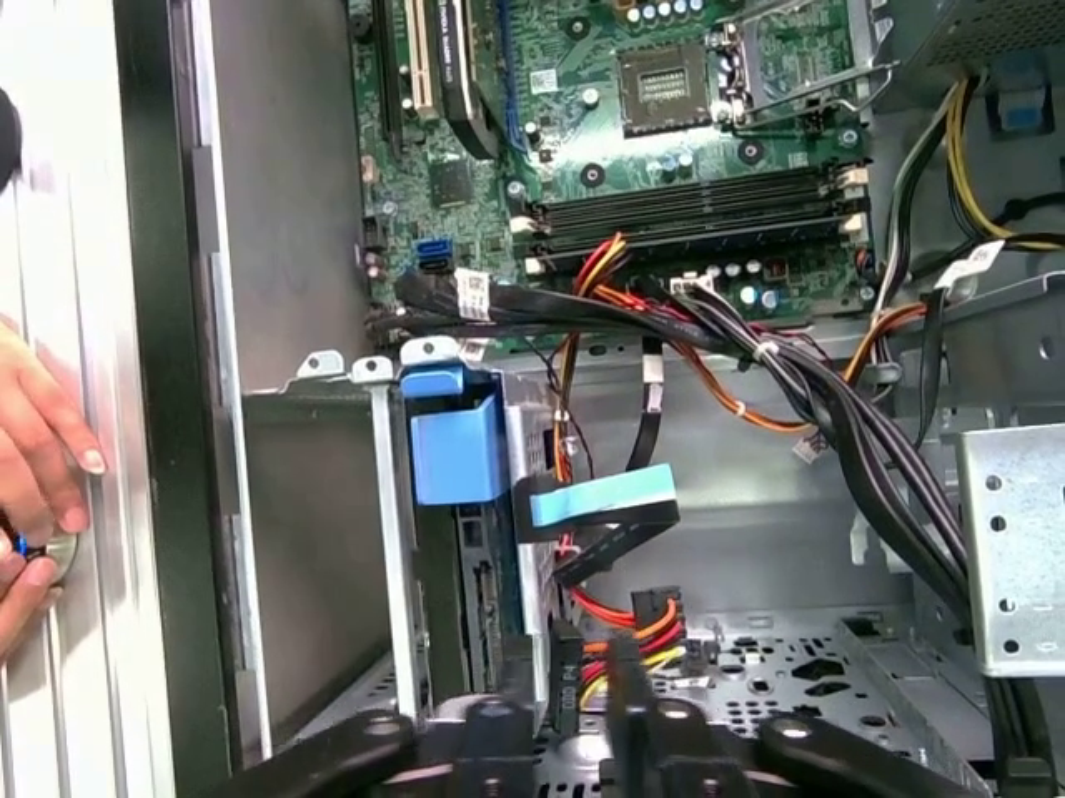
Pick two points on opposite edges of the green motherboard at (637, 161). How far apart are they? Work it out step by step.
Actual size ≈ 23.9 cm
Endpoints: (361, 161), (862, 161)
Size in pixels = 862 − 361 = 501 px
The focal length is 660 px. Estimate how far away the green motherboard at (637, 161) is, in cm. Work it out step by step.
Distance from the camera = focal length × actual size ÷ size in pixels = 660 × 23.9 ÷ 501 = 31.5 cm
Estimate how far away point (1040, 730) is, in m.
0.157
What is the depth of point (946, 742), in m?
0.191
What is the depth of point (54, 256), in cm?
39.7
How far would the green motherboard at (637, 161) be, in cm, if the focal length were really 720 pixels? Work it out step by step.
Distance from the camera = focal length × actual size ÷ size in pixels = 720 × 23.9 ÷ 501 = 34.3 cm
